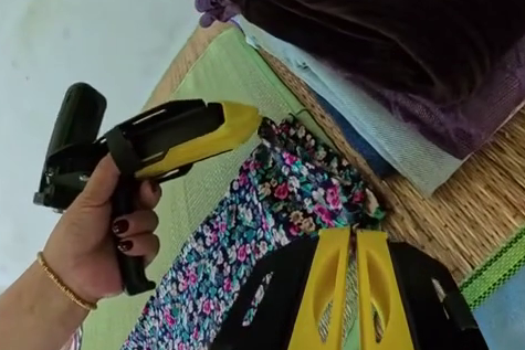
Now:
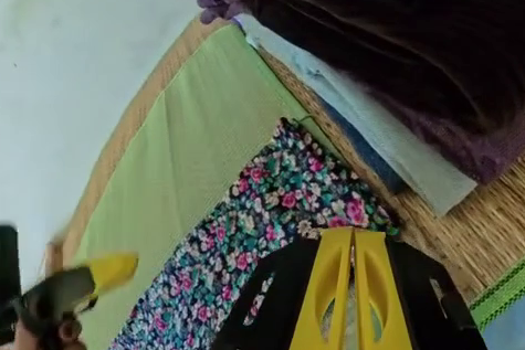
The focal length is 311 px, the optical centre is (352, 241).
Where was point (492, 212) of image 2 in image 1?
[479, 190]
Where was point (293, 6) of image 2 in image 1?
[274, 1]
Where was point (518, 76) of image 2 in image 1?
[475, 38]
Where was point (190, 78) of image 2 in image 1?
[196, 81]
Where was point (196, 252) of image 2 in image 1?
[201, 247]
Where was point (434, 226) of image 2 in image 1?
[423, 208]
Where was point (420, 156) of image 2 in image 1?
[400, 136]
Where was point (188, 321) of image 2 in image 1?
[194, 315]
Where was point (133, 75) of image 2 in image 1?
[143, 82]
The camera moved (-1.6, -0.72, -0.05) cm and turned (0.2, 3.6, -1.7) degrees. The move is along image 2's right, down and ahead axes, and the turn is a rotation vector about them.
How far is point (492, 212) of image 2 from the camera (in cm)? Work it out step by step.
In image 1: (479, 190)
Lens distortion: too large to triangulate
Depth: about 13.8 cm
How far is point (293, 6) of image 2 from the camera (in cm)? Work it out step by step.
In image 1: (274, 1)
Lens distortion: too large to triangulate
Depth: about 13.5 cm
